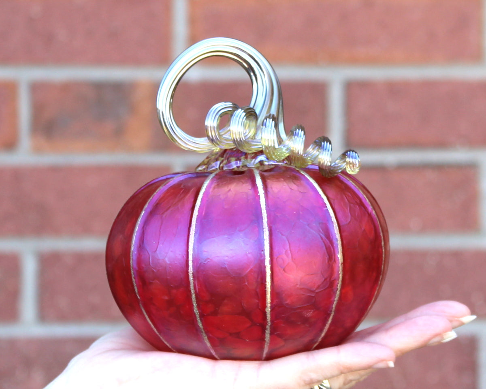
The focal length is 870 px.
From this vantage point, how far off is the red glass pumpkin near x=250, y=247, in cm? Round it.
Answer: around 37 cm
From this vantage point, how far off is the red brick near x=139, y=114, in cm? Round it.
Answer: around 57 cm
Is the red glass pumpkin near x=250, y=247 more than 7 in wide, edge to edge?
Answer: no
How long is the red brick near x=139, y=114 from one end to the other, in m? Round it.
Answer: around 0.19 m
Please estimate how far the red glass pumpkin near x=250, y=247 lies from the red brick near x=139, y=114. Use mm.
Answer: around 227 mm
